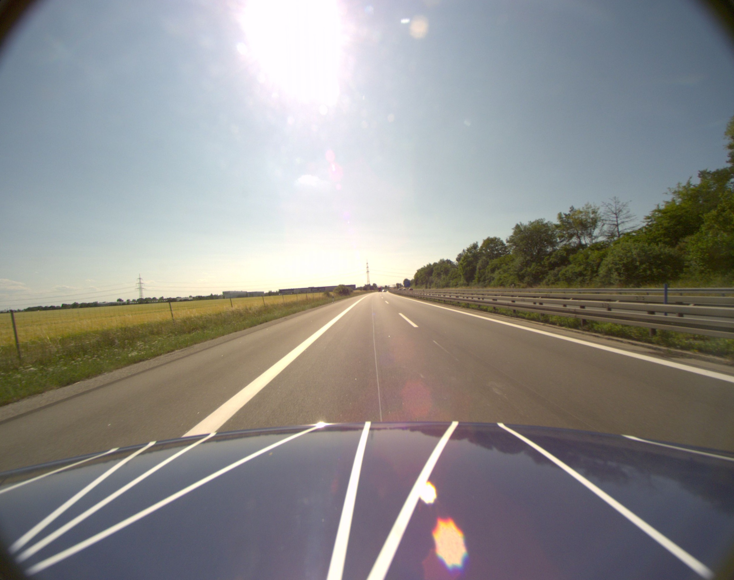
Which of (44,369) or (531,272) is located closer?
(44,369)

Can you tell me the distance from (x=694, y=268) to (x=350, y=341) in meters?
29.0

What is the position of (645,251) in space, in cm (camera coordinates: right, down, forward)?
(2517, -373, 2343)

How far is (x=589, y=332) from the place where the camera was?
794cm

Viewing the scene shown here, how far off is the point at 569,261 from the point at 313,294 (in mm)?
36014

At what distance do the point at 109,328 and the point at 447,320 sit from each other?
64.6 feet

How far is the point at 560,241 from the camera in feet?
132

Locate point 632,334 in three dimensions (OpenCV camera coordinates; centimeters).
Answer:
(680, 108, 663)

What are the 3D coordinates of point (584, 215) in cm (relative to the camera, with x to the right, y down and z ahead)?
(3040, -1088, 3617)

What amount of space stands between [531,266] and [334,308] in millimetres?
35039

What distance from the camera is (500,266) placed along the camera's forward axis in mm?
54499

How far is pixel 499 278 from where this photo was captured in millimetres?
50506

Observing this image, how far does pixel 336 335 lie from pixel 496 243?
64607mm

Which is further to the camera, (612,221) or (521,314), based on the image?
(612,221)

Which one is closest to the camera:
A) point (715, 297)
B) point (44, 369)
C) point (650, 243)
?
point (44, 369)

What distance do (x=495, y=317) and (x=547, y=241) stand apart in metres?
38.7

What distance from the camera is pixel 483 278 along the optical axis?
194 ft

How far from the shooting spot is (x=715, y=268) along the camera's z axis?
19118 millimetres

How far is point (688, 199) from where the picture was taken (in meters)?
25.0

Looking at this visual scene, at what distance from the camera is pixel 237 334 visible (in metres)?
11.2

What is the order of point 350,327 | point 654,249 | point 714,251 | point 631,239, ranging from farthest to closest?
point 631,239, point 654,249, point 714,251, point 350,327

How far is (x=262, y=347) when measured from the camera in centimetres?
792

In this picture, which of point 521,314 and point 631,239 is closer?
point 521,314
